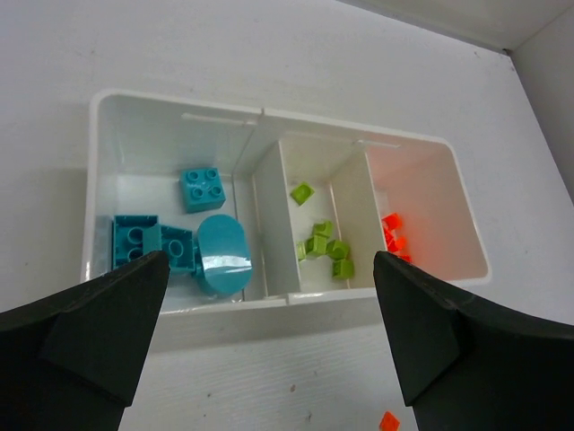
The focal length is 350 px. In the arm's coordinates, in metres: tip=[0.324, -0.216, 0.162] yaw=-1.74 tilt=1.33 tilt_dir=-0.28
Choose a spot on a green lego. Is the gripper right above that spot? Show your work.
Green lego: pixel (303, 190)
Going straight down, the gripper lands at: (202, 314)
Offset right in the image ~ 0.084 m
Offset up in the image ~ 0.123 m
Image right, in the arm's axes = (cos(yaw), sin(yaw)) = (cos(-1.74), sin(-1.74)) = (-0.168, -0.986)
Image up, in the arm's axes = (-sin(yaw), cos(yaw)) = (0.986, -0.168)
Move = offset right * image right + offset up * image up = 0.084 * (-0.168, -0.986) + 0.123 * (0.986, -0.168) = (0.107, -0.103) m
New position = tip + move = (0.324, -0.216) + (0.107, -0.103) = (0.431, -0.319) m
Length of the move = sqrt(0.107**2 + (-0.103)**2) = 0.149 m
Lined up (within 0.02 m)? 0.149 >= 0.02, so no
